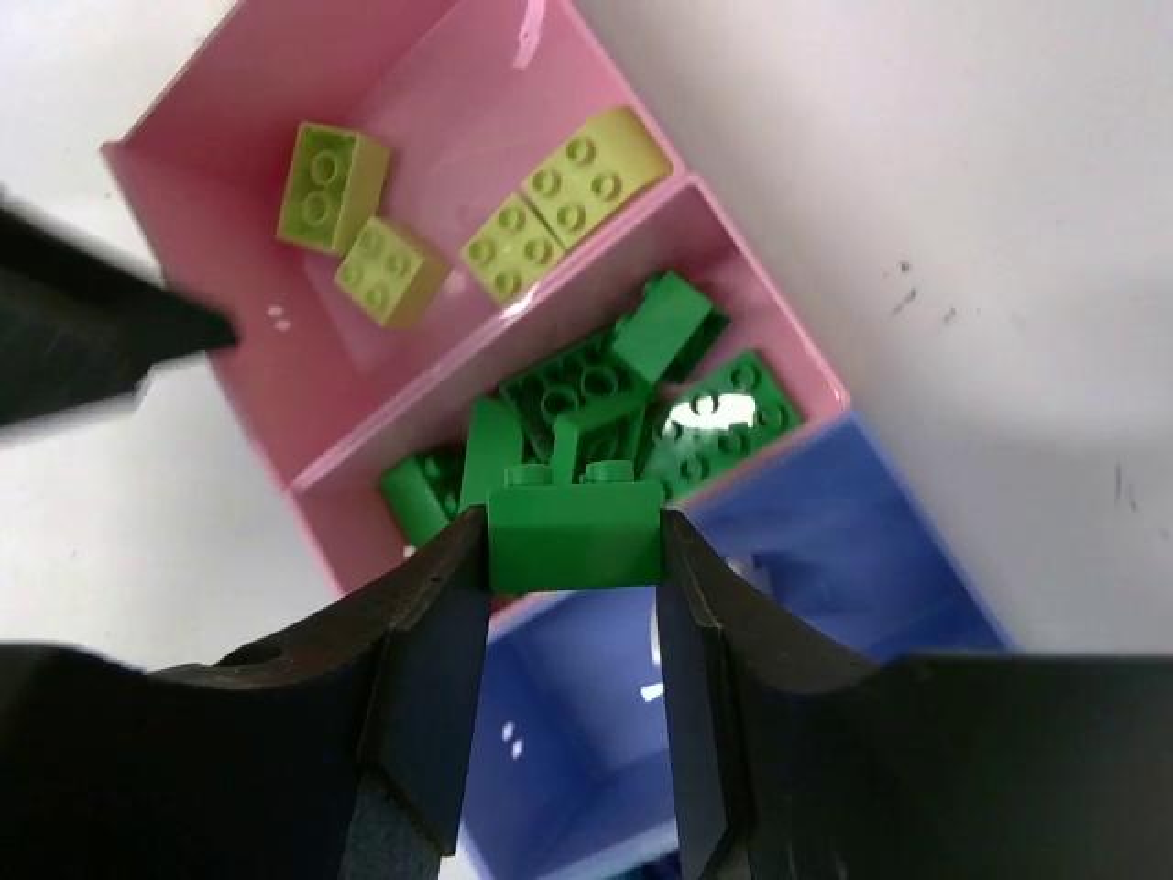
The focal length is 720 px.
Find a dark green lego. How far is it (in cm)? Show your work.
Location: (583, 536)
Edge pixels: (488, 530), (658, 523)
Size in the image = sqrt((658 - 488)^2 + (530 - 523)^2) = 170 px
Physical size ≈ 3.1 cm
Distance = focal length * physical size / size in the image = 720 * 3.1 / 170 = 13.1 cm
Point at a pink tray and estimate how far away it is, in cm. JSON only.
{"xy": [470, 87], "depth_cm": 28.4}
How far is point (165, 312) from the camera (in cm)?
21.6
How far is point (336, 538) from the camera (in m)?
0.24
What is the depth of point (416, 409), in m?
0.23
